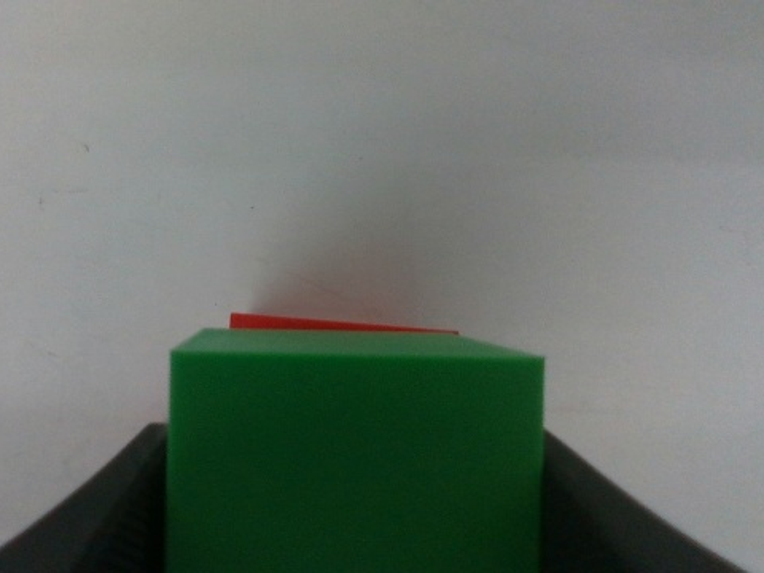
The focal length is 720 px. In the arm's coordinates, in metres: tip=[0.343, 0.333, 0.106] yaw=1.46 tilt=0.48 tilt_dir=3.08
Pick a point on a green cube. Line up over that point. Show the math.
Green cube: pixel (355, 451)
Where the gripper would land: (339, 476)
Gap right in the image ≈ 0.001 m
Gap up in the image ≈ 0.005 m
Image right, in the arm's axes = (cos(yaw), sin(yaw)) = (cos(1.46), sin(1.46)) = (0.111, 0.994)
Image up, in the arm's axes = (-sin(yaw), cos(yaw)) = (-0.994, 0.111)
Move = gap right × image right + gap up × image up = 0.001 × (0.111, 0.994) + 0.005 × (-0.994, 0.111) = (-0.005, 0.002) m
Goal = tip + move = (0.343, 0.333) + (-0.005, 0.002) = (0.338, 0.335) m
Length of the move = √((-0.005)² + 0.002²) = 0.005 m
Lined up before moving (within 0.02 m)? 0.005 < 0.02, so yes
